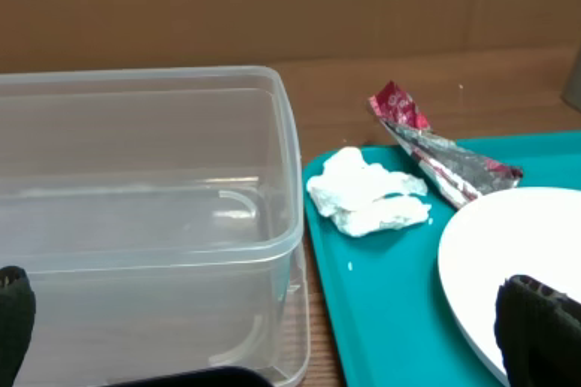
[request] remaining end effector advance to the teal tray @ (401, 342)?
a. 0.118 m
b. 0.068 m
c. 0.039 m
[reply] a
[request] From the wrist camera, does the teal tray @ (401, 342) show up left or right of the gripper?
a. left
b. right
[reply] b
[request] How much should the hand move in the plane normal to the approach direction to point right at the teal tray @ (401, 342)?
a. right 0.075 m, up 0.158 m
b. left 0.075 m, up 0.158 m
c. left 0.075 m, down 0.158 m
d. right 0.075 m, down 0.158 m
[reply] d
